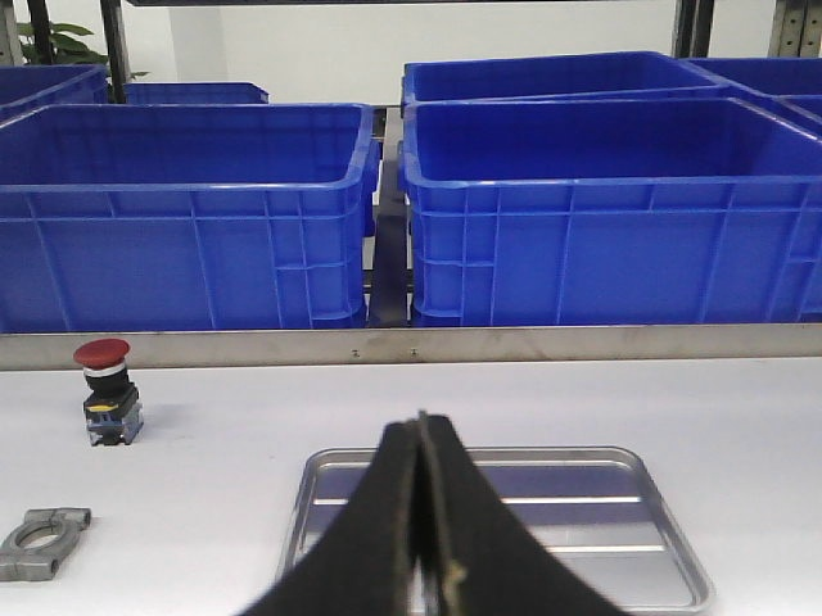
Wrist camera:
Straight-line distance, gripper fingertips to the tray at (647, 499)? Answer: Close to 35.9 centimeters.
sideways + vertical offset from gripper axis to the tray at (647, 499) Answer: Move 15.4 centimeters to the right and 20.5 centimeters down.
